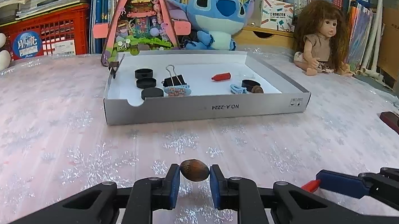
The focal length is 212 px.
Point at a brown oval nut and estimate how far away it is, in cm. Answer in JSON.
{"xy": [194, 170], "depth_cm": 15.4}
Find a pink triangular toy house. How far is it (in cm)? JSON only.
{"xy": [141, 16], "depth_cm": 41.1}
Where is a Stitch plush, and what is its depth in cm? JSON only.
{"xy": [215, 16], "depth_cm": 42.8}
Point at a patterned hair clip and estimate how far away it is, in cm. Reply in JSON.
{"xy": [177, 90], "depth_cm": 30.8}
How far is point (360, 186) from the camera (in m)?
0.130
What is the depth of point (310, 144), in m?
0.245
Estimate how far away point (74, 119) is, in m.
0.242
